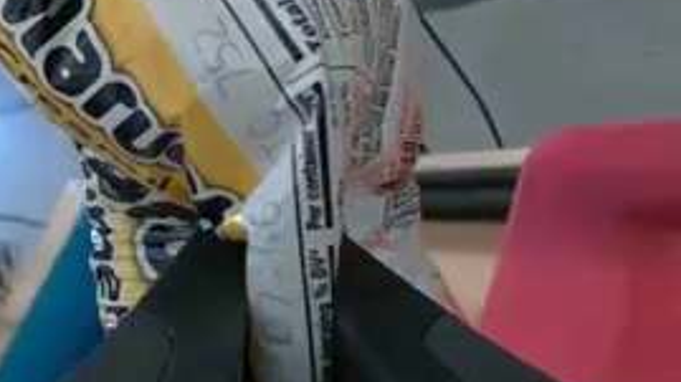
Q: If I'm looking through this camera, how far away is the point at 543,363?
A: about 31.6 centimetres
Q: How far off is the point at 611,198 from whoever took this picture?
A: about 33.7 centimetres
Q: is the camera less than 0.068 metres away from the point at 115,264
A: nope
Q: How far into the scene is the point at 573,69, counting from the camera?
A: about 155.7 centimetres
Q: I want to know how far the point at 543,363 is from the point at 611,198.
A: about 6.9 centimetres
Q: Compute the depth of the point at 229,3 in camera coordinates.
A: about 8.5 centimetres
